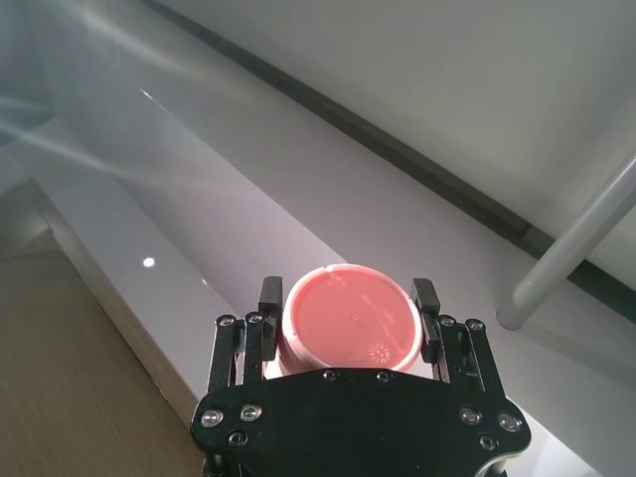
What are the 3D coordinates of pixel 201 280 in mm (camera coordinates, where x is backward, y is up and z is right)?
(-1294, -125, -394)

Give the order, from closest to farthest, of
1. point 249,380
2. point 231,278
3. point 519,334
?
1. point 249,380
2. point 519,334
3. point 231,278

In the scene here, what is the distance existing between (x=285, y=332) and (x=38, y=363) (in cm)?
127.9

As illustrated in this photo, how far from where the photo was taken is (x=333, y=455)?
0.310 ft

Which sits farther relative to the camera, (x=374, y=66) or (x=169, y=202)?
(x=169, y=202)

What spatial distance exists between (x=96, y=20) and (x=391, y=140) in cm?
111.4

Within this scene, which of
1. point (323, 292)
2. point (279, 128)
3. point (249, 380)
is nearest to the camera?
point (249, 380)

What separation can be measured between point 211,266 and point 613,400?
104.4 cm

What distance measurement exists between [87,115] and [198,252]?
79.2 centimetres

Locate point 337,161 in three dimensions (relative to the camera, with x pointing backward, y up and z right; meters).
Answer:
(-0.974, 0.202, 0.042)

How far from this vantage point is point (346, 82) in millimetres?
1012

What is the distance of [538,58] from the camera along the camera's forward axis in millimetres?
688

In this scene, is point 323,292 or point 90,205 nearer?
point 323,292

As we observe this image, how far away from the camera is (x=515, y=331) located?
2.275 feet

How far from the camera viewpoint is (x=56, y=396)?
41.22 inches

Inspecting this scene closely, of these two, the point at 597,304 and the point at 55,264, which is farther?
the point at 55,264

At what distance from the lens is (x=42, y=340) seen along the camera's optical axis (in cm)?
115.1

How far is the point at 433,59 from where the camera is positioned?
2.688ft

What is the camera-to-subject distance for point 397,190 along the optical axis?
36.81 inches

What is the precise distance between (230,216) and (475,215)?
1.977ft

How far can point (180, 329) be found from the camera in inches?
45.51

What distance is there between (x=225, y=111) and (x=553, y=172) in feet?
2.617

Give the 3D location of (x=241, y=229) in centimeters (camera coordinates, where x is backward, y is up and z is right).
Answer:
(-98.3, 3.4, -19.7)
